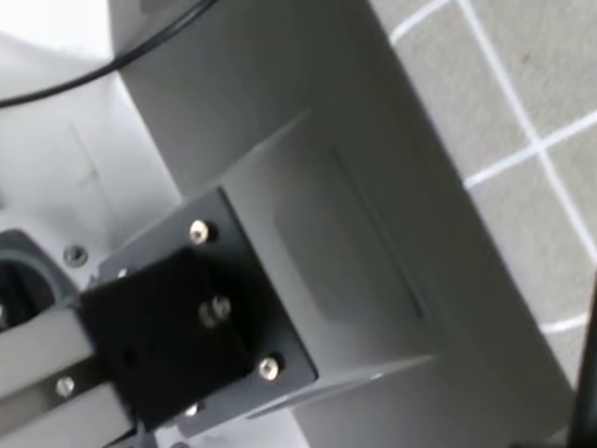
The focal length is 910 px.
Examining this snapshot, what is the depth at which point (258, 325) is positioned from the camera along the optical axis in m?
0.344

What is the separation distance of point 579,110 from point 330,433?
0.304 meters

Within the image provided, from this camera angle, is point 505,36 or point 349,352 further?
point 349,352

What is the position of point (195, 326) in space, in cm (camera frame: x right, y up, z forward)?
(-3.8, -3.8, 33.3)

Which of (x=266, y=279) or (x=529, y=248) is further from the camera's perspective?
(x=266, y=279)

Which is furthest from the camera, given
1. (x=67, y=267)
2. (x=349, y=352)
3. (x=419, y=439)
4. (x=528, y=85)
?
(x=419, y=439)

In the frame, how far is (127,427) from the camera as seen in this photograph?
0.297 meters

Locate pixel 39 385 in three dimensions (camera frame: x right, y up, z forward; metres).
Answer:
(-0.081, -0.051, 0.282)

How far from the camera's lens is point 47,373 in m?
0.281

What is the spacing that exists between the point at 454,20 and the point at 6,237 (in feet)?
1.016

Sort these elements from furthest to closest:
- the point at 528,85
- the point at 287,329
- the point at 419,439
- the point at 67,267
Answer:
the point at 419,439, the point at 67,267, the point at 287,329, the point at 528,85

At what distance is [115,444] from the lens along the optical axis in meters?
0.299

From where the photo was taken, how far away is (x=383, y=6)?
0.303 m

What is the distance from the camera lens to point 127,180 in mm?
551

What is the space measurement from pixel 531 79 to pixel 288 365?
5.30 inches

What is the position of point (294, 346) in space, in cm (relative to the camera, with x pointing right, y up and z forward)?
(-0.1, -4.5, 34.0)

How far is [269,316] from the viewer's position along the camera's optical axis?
0.342 metres

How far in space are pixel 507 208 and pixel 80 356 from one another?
0.144 metres

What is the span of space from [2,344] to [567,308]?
17.2 cm

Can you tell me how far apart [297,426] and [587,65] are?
0.993 feet

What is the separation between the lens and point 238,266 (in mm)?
345

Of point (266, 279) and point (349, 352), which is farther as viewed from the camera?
point (349, 352)

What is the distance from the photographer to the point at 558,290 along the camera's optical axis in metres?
0.288
